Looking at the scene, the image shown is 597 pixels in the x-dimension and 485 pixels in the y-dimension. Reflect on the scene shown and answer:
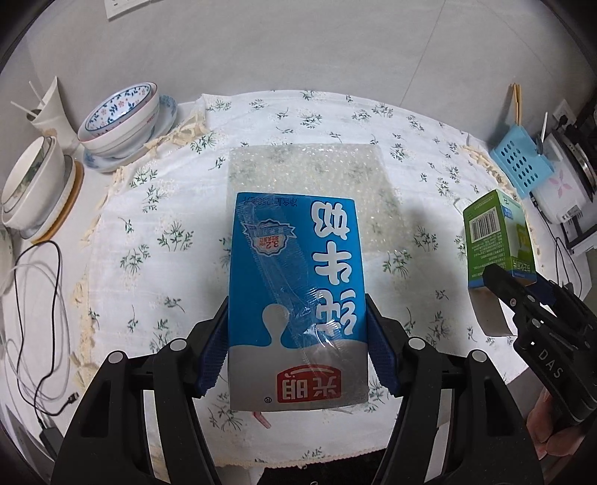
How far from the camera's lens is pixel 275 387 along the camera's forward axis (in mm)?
86

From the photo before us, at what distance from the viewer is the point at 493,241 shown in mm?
128

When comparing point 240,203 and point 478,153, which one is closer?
point 240,203

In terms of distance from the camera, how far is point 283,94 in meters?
0.361

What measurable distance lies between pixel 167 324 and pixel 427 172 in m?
0.432

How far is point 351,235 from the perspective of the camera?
115 millimetres

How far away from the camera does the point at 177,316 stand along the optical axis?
0.210m

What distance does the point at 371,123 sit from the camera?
365mm

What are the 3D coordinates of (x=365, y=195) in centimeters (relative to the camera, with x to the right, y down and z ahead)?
(9.2, -6.7, 29.2)

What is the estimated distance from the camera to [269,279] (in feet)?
0.336

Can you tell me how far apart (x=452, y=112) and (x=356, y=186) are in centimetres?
37.2

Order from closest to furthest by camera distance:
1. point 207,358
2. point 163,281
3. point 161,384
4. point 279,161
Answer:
1. point 161,384
2. point 207,358
3. point 163,281
4. point 279,161

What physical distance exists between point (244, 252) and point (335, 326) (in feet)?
0.176

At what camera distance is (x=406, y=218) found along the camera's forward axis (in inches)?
11.25

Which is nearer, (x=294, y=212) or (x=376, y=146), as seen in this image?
(x=294, y=212)

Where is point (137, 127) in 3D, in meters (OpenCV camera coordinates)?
(-0.226, -0.168, 0.236)
